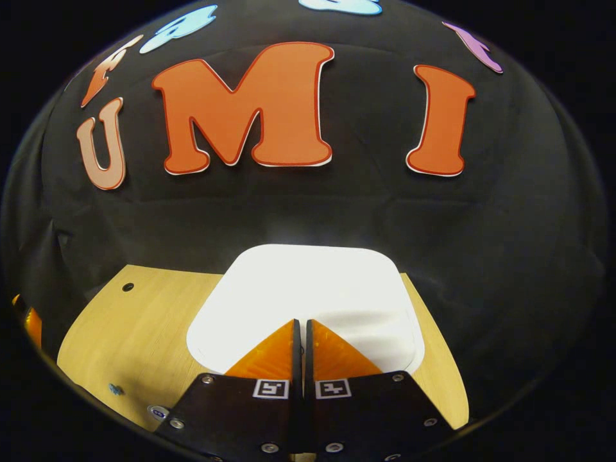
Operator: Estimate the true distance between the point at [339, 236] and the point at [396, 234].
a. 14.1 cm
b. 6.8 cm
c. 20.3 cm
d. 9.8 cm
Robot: a
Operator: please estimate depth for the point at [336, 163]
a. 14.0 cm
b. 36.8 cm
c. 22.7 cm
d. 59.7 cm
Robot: b
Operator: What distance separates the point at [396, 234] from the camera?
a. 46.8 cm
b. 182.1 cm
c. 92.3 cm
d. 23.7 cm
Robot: a
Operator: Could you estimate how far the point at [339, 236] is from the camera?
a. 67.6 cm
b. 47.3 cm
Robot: b
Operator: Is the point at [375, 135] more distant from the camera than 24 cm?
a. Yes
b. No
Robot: a
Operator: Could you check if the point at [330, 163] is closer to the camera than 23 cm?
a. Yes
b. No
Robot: b
